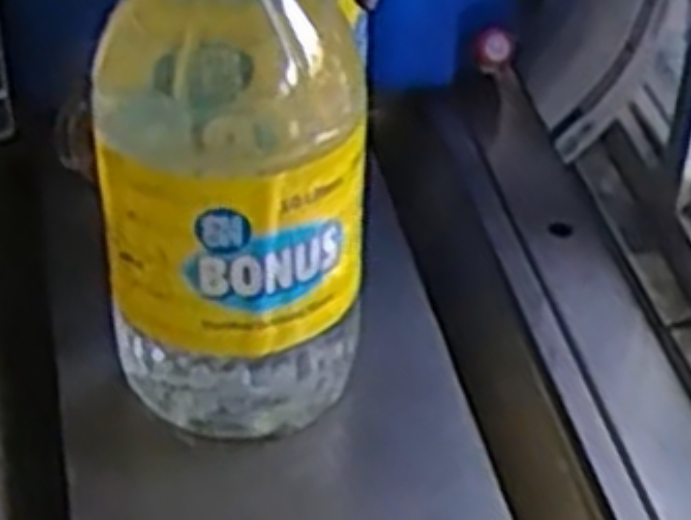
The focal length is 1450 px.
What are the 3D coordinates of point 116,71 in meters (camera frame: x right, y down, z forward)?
(-0.175, -0.143, 1.116)

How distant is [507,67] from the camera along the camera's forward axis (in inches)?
66.52

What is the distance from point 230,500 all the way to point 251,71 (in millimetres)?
391

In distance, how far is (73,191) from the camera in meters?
1.56

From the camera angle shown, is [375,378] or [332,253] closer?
[332,253]

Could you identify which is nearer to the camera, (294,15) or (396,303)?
(294,15)

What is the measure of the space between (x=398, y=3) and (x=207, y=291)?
0.60 meters

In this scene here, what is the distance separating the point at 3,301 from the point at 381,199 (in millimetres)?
388

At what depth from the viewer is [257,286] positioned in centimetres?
108.4

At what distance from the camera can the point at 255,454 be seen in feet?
3.94

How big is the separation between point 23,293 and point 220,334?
341 millimetres

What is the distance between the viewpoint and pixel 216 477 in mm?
1182

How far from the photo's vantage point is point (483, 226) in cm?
147.4

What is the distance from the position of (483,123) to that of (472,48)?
88mm

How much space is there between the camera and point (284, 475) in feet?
3.89

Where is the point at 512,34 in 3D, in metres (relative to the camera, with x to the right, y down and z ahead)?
(0.187, -0.254, 1.682)

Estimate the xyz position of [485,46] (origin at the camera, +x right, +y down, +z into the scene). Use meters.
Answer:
(0.154, -0.236, 1.653)

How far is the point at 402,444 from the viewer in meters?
1.20

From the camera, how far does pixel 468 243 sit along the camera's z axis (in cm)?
147.2

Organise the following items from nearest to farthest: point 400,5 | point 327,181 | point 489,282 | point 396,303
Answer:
point 327,181 < point 396,303 < point 489,282 < point 400,5

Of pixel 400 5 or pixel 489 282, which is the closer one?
pixel 489 282

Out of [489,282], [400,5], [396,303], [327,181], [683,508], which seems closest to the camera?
[327,181]

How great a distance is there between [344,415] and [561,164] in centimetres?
50.3
